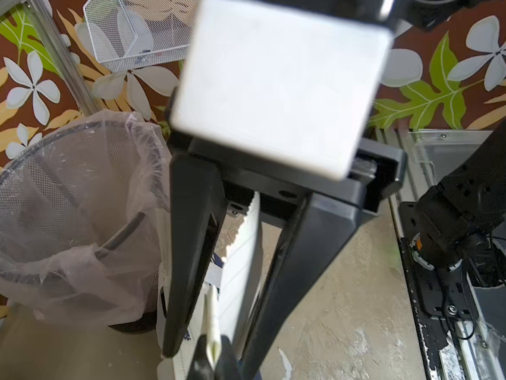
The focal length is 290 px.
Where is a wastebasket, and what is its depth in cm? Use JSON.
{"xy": [63, 234], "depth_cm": 48.3}
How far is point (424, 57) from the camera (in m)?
0.545
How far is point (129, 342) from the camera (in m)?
0.498
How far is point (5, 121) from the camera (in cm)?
58.1
